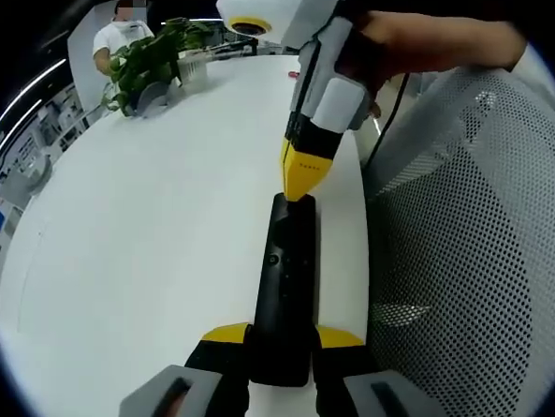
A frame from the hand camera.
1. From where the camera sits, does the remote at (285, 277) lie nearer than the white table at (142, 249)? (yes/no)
Yes.
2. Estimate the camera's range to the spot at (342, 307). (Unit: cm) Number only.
12.5
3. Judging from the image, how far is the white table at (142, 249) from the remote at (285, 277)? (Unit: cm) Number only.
14.5
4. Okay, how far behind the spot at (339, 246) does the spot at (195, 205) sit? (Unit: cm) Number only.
3.4
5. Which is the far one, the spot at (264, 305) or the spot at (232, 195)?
spot at (232, 195)
